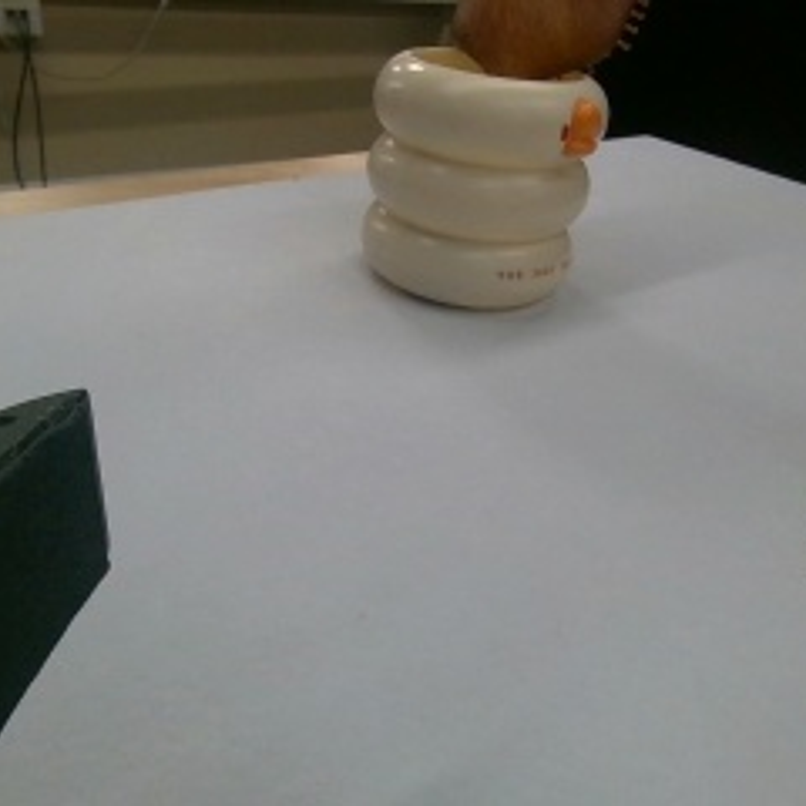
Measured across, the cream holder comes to 95 millimeters.
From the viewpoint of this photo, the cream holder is 304 millimeters away.
